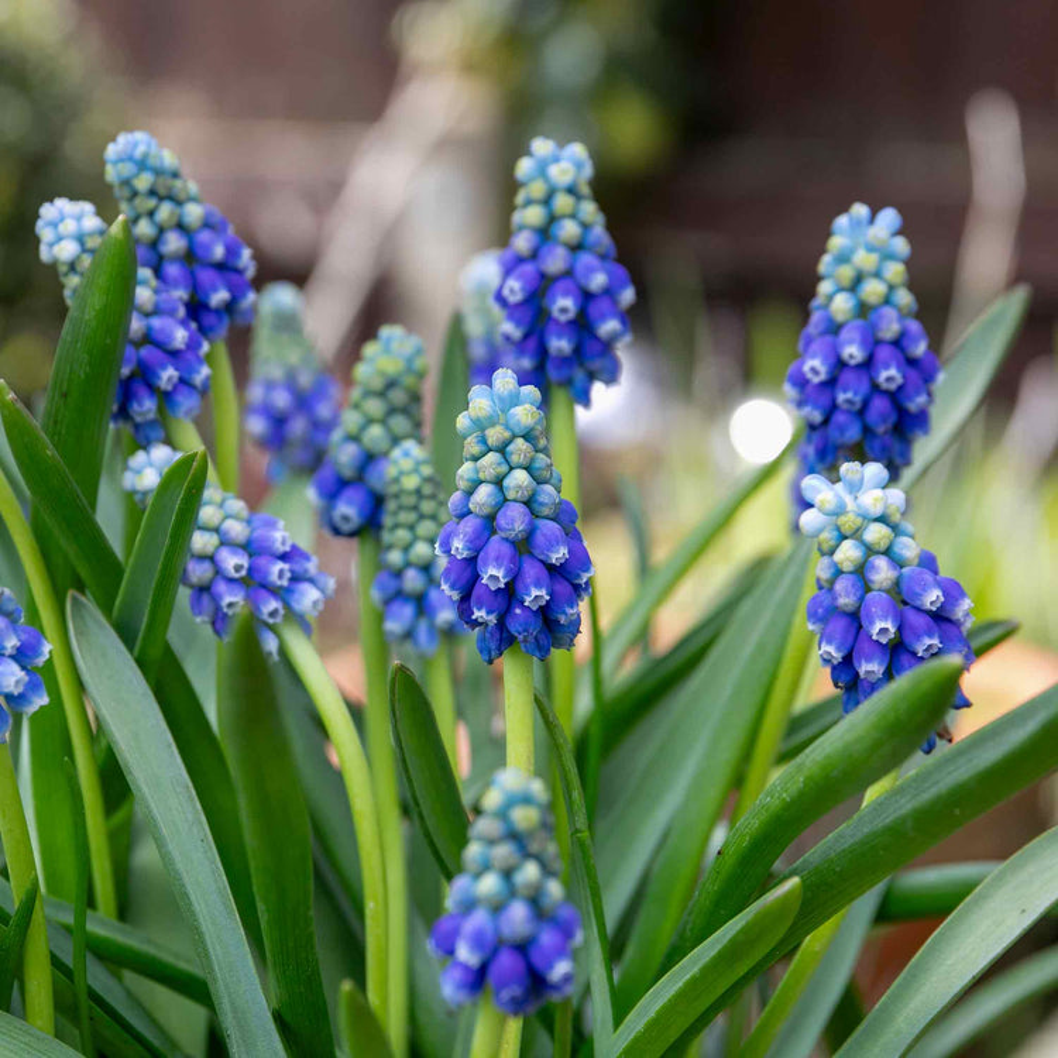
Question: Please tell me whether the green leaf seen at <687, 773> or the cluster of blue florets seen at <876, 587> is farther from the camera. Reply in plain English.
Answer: The green leaf is more distant.

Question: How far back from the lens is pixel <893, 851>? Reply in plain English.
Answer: I'd say 9.9 inches.

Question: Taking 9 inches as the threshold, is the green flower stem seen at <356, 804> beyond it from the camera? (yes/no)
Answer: Yes

